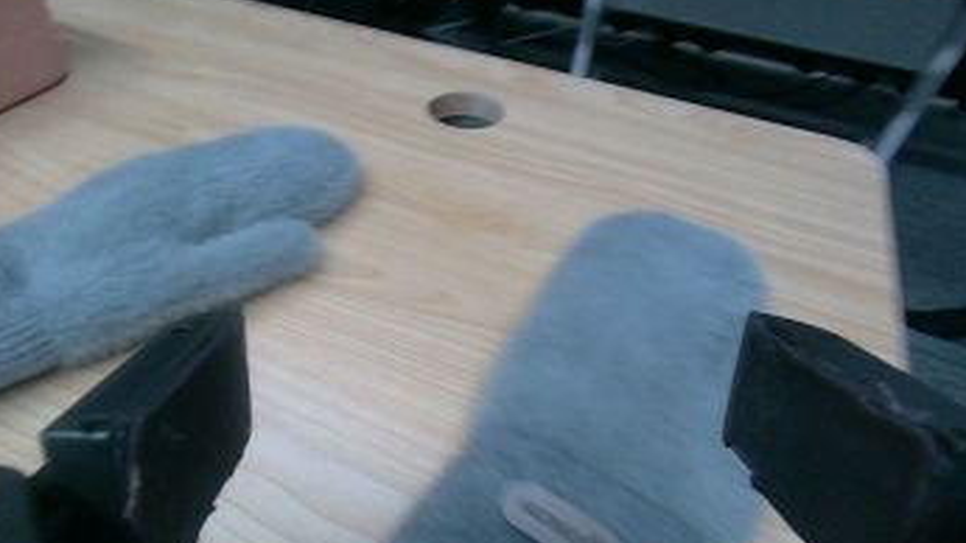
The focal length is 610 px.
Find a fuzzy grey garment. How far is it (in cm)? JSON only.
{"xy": [600, 418], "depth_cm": 19.6}
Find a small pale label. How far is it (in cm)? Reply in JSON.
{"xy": [539, 510], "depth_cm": 17.1}
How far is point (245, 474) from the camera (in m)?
0.209
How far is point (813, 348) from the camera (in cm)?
8.0
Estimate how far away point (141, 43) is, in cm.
44.3
